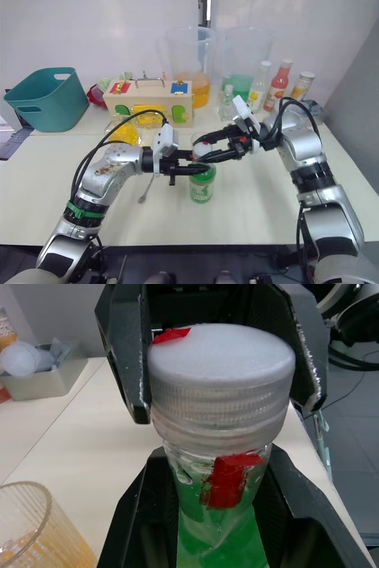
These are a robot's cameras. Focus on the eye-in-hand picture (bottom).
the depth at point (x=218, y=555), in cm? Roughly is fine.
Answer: 9 cm
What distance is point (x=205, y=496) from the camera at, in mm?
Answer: 63 mm
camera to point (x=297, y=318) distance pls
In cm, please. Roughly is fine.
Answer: 6 cm
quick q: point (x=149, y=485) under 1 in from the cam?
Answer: no
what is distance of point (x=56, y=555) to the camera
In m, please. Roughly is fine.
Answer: 0.14 m
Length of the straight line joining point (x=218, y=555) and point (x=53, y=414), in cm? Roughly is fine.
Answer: 41 cm
